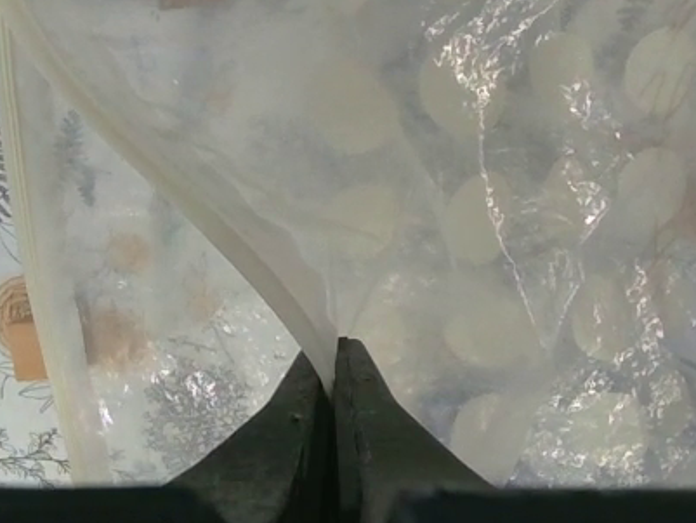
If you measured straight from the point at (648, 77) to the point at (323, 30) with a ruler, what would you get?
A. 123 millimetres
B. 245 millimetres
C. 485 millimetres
A

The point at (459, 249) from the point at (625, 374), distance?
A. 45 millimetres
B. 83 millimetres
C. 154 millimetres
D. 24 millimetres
B

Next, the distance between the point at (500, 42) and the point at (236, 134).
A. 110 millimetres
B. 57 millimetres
A

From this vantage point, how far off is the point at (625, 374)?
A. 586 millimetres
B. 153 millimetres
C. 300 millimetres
C

